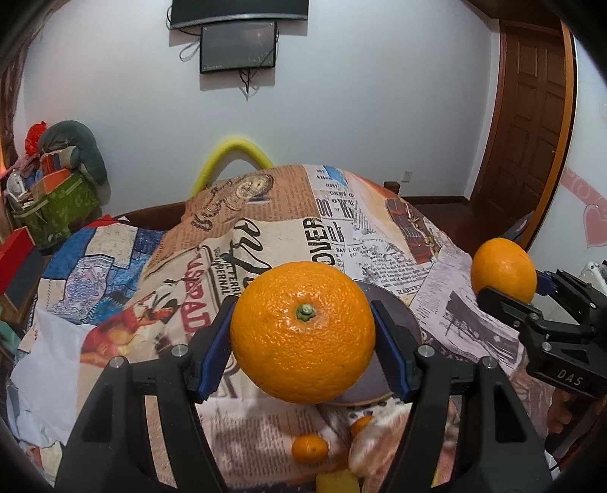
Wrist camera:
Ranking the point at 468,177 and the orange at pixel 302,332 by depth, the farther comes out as the point at 468,177.
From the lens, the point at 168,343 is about 9.0 in away.
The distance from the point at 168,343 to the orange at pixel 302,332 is 9.3 in.
